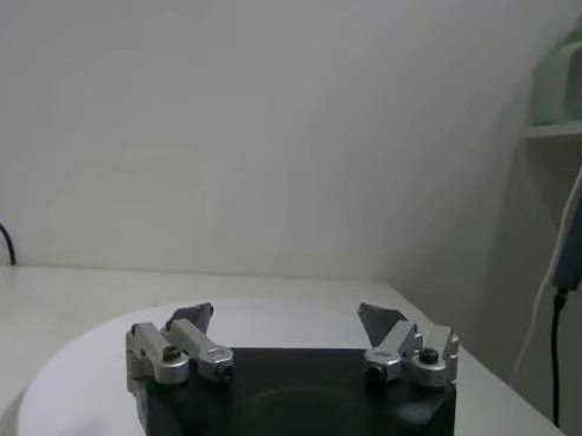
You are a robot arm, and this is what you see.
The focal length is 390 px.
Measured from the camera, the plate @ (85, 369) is 12.2 inches away.
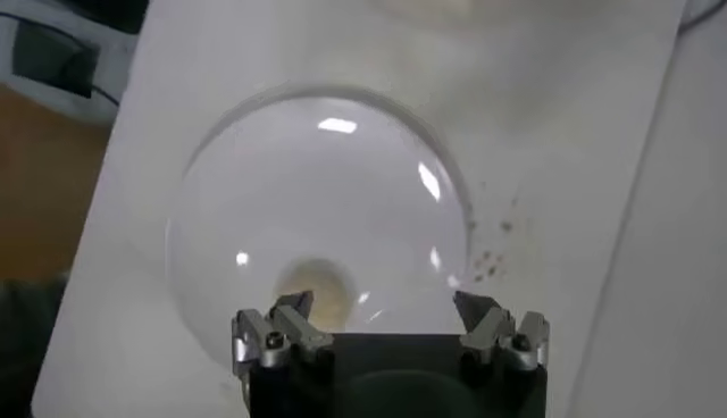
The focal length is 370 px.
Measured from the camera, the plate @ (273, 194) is 15.8 inches away.
